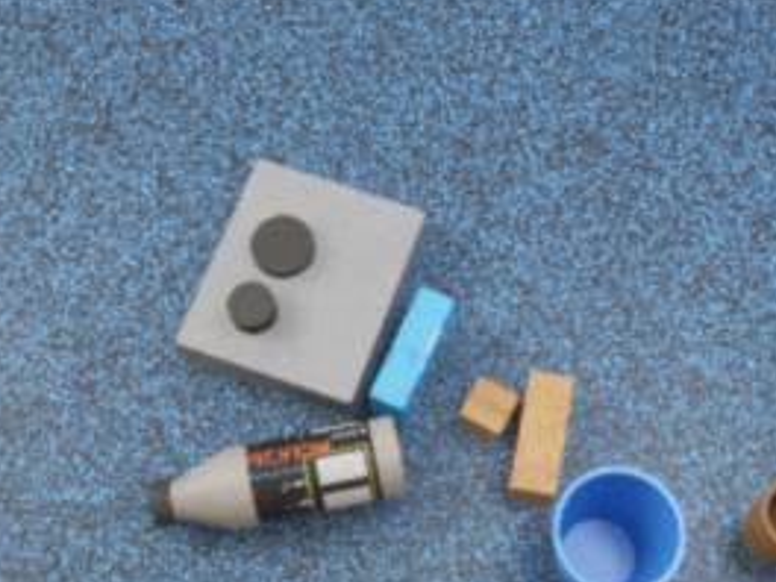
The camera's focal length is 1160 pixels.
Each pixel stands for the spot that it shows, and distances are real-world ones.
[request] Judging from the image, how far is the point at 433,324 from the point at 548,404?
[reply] 9.1cm
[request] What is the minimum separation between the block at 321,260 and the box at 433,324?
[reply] 1.0cm
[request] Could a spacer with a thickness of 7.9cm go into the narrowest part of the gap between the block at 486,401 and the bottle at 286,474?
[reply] No
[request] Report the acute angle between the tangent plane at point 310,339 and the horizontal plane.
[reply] 0°
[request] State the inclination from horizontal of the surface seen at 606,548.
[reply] 0°
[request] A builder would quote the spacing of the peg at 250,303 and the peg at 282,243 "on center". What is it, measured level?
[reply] 4.9cm
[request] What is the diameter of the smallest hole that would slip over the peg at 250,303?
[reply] 3.1cm
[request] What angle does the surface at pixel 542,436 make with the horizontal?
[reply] 0°
